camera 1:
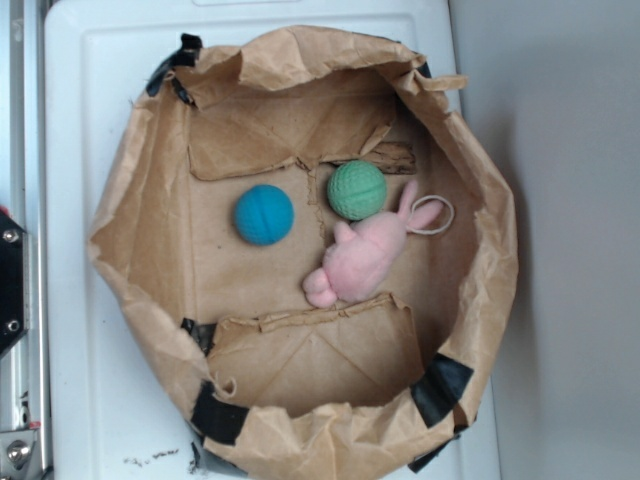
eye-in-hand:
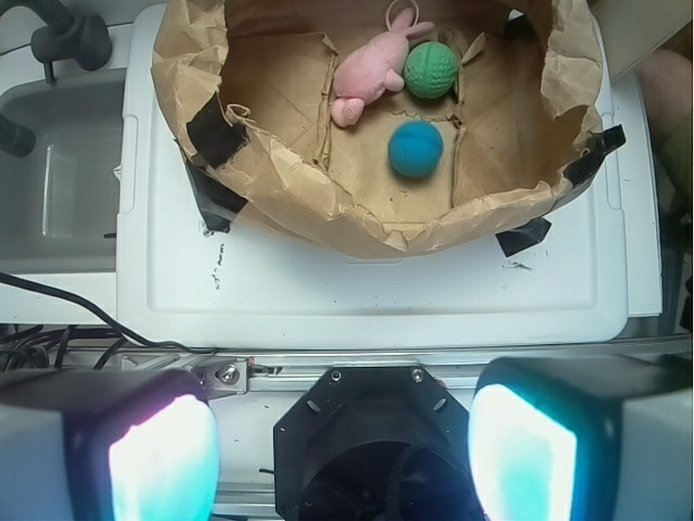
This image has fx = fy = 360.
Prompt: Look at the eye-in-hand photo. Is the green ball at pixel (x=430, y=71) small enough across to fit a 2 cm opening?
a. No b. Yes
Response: a. No

